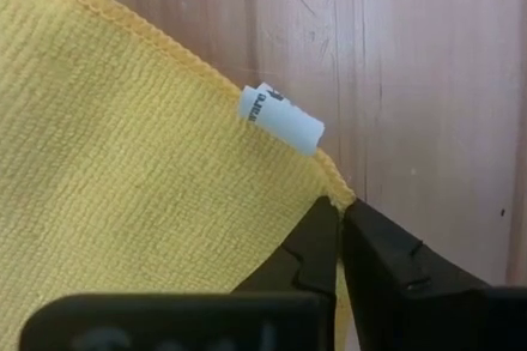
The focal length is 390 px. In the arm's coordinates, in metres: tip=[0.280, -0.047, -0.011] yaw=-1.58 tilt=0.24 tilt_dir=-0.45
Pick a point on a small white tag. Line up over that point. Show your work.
Small white tag: at (266, 109)
Where the gripper would land: (335, 207)
Gap right in the picture ≈ -0.019 m
Gap up in the picture ≈ 0.028 m
Picture right, in the arm's axes = (cos(yaw), sin(yaw)) = (cos(-1.58), sin(-1.58)) = (-0.009, -1.000)
Picture up, in the arm's axes = (-sin(yaw), cos(yaw)) = (1.000, -0.009)
Move = gap right * picture right + gap up * picture up = -0.019 * (-0.009, -1.000) + 0.028 * (1.000, -0.009) = (0.028, 0.019) m
Goal = tip + move = (0.280, -0.047) + (0.028, 0.019) = (0.308, -0.028) m
Distance to move = sqrt(0.028^2 + 0.019^2) = 0.034 m
Lined up already (within 0.02 m)? 0.034 >= 0.02, so no
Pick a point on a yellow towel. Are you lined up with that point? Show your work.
Yellow towel: at (101, 185)
Where the gripper would land: (335, 207)
Gap right in the picture ≈ -0.062 m
Gap up in the picture ≈ 0.008 m
Picture right, in the arm's axes = (cos(yaw), sin(yaw)) = (cos(-1.58), sin(-1.58)) = (-0.009, -1.000)
Picture up, in the arm's axes = (-sin(yaw), cos(yaw)) = (1.000, -0.009)
Move = gap right * picture right + gap up * picture up = -0.062 * (-0.009, -1.000) + 0.008 * (1.000, -0.009) = (0.009, 0.062) m
Goal = tip + move = (0.280, -0.047) + (0.009, 0.062) = (0.289, 0.015) m
Distance to move = sqrt(0.009^2 + 0.062^2) = 0.063 m
Lined up (within 0.02 m)? 0.063 >= 0.02, so no
